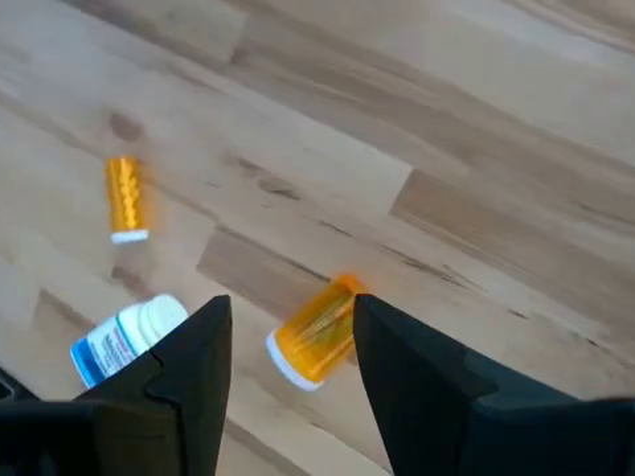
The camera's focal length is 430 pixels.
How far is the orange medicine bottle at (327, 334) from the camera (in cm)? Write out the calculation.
Physical size: about 4.0 cm
Endpoints: (304, 307), (346, 356)
Size in pixels = sqrt((346 - 304)^2 + (356 - 307)^2) = 65 px
Depth = focal length * physical size / size in pixels = 430 * 4.0 / 65 = 26.5 cm
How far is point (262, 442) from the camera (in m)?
0.312
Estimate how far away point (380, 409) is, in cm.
8.8
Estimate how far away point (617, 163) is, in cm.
23.3
